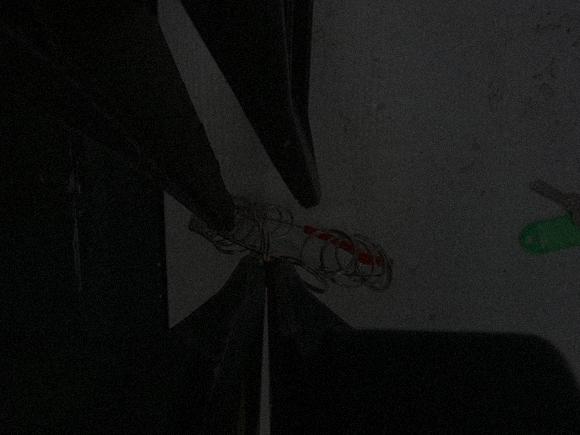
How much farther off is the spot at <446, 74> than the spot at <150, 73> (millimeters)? 157
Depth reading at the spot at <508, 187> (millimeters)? 271
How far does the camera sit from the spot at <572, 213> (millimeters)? 270
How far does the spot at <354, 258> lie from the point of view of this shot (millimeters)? 282
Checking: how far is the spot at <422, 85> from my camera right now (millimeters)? 263
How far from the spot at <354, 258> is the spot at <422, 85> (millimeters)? 125
